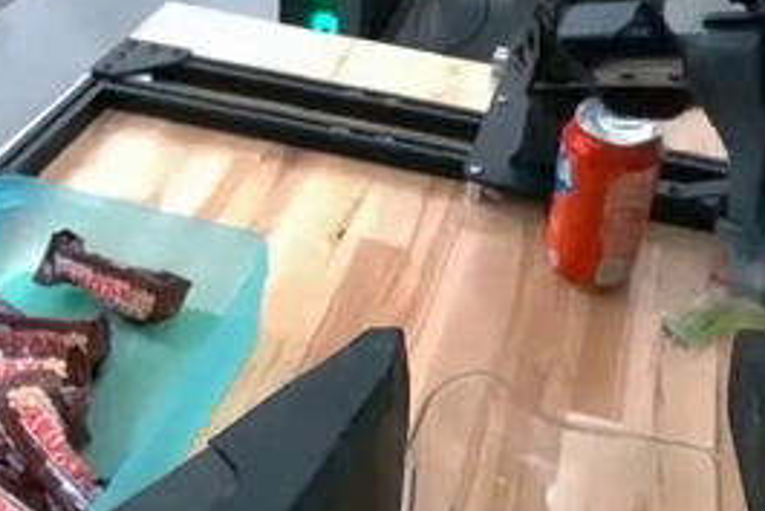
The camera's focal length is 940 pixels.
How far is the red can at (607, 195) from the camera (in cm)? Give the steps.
Real span: about 6.4 cm
Endpoints: (556, 184), (652, 206)
Apparent span = sqrt((652 - 556)^2 + (206 - 184)^2) = 98 px
Depth = focal length * real span / apparent span = 940 * 6.4 / 98 = 61.4 cm
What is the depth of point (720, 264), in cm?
68.5
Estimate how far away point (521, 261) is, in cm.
66.6
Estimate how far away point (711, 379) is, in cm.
59.5
